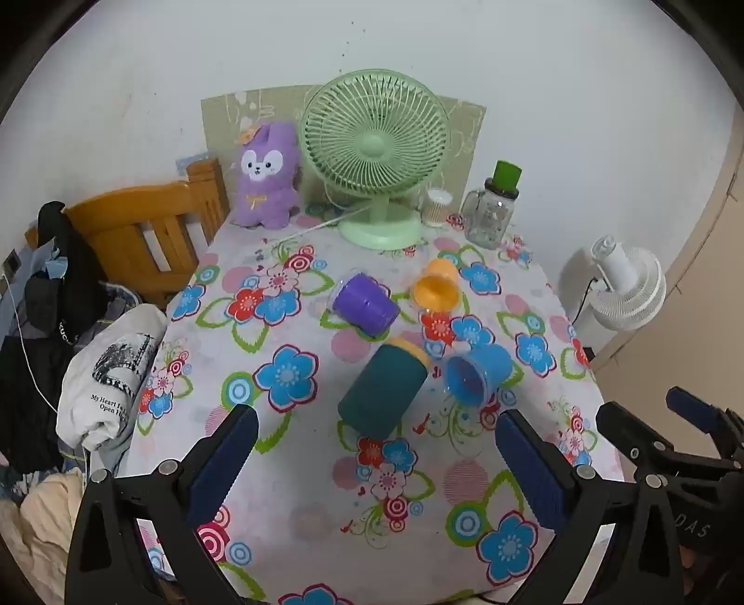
When the green lid and the green desk fan are compared by distance to the camera, the closer is the green desk fan.
Of the purple plush and the purple cup, the one farther from the camera is the purple plush.
The purple cup is approximately 9 centimeters in width.
